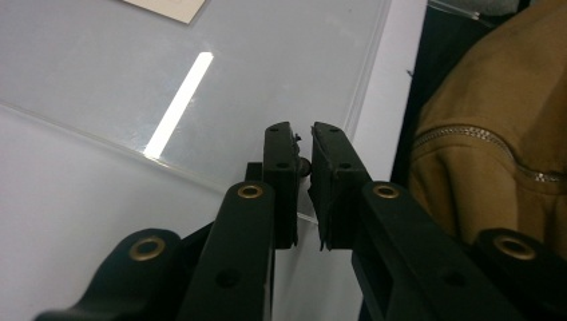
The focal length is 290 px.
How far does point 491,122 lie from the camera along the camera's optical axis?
6.93 inches

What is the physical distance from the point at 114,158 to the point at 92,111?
0.024 m

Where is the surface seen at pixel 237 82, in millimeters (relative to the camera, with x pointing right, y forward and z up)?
(-21, 130, 35)

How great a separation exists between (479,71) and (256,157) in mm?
182

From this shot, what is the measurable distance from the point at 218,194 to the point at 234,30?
0.083m

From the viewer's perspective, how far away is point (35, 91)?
0.117 m

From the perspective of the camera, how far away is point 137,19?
138mm

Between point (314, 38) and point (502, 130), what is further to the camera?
point (502, 130)

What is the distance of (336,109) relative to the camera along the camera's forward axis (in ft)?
0.427

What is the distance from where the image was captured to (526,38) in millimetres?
196

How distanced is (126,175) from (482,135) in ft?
0.624

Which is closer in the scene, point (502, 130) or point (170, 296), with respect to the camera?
point (170, 296)

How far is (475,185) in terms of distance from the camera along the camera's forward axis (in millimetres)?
164

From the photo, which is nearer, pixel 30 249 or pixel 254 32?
pixel 30 249

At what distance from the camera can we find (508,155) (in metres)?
0.171

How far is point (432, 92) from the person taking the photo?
23.7cm

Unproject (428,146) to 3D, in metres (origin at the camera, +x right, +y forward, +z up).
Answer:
(0.094, 0.188, 0.009)
